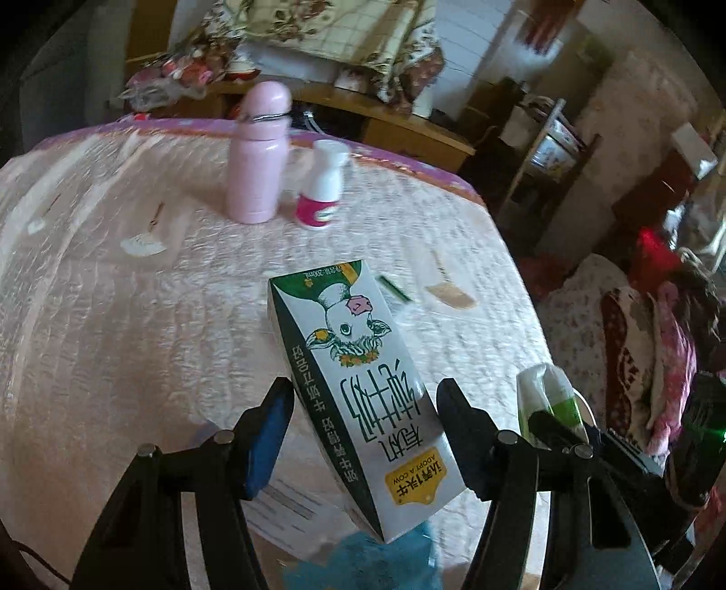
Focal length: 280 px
Measured in 3D, the distance from the spot at (371, 171) to the spot at (304, 492) is 50.7 centimeters.
The camera sees the spot at (342, 402) at a depth of 9.7 centimeters.
For the spot at (568, 161) versus the spot at (547, 472), closer to the camera is the spot at (547, 472).
Along the camera's viewing axis, the spot at (304, 492) is 17.3 centimeters out.
